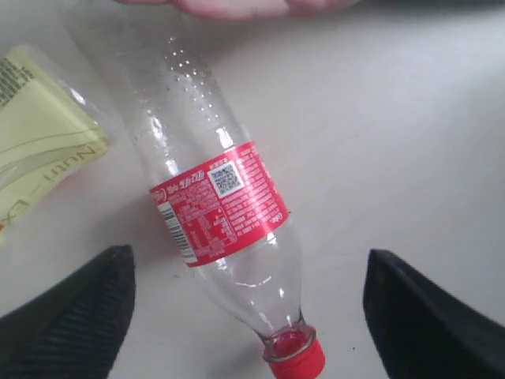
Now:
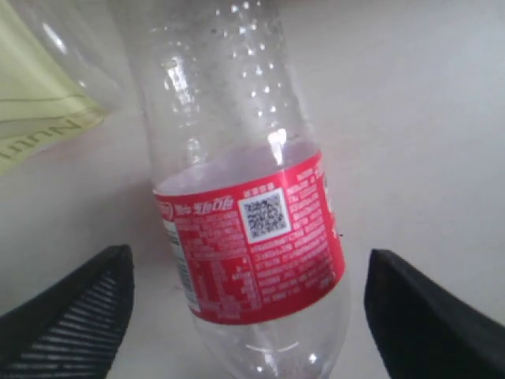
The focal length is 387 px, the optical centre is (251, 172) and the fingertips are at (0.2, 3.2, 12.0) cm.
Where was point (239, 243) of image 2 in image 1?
[213, 199]
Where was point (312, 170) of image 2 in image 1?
[249, 149]
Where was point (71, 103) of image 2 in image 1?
[90, 134]
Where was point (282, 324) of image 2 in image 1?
[256, 259]
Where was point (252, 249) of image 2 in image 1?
[223, 202]
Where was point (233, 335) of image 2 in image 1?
[223, 267]
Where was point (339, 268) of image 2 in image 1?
[284, 212]
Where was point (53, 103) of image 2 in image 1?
[79, 135]
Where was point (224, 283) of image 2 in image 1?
[209, 230]
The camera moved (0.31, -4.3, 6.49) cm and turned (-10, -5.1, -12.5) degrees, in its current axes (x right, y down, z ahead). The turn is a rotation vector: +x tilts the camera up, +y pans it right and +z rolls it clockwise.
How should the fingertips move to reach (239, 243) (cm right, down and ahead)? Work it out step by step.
In image 1: (213, 199)
Lens distortion: small
Corrected for the turn = (213, 199) rotated by (10, 5.1, 12.5) degrees = (250, 127)
Shift in y = 127 - 243 = -116 px
Pixels from centre = 127 - 172 = -45 px
Depth = (focal length * move down - pixels from centre * move ahead) / shift = (387 * (-4.3) - (-45) * 6.49) / (-116) = (-1664.1 - (-292.05)) / (-116) = -1372.05 / (-116) = 11.8 cm
Right of the camera = (x - centre x) * depth / focal length = (239 - 251) * 11.8 / 387 = -0.4 cm
Down from the camera = (y - centre y) * depth / focal length = (243 - 172) * 11.8 / 387 = 2.2 cm
Offset = (right, down, depth) - fingertips = (-0.4, 2.2, 11.8) - (0.2, 3.2, 12.0) = (-0.6, -1.0, -0.2) cm
Is that point where the fingertips would close? maybe
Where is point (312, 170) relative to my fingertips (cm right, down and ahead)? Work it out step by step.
In image 1: (249, 149)
Lens distortion: small
Corrected for the turn = (249, 149) rotated by (10, 5.1, 12.5) degrees = (296, 84)
Shift in y = 84 - 170 = -86 px
Pixels from centre = 84 - 172 = -88 px
Depth = (focal length * move down - pixels from centre * move ahead) / shift = (387 * (-4.3) - (-88) * 6.49) / (-86) = (-1664.1 - (-571.12)) / (-86) = -1092.98 / (-86) = 12.7 cm
Right of the camera = (x - centre x) * depth / focal length = (312 - 251) * 12.7 / 387 = 2.0 cm
Down from the camera = (y - centre y) * depth / focal length = (170 - 172) * 12.7 / 387 = -0.1 cm
Offset = (right, down, depth) - fingertips = (2.0, -0.1, 12.7) - (0.2, 3.2, 12.0) = (1.8, -3.3, 0.7) cm
Is that point where the fingertips would close? no
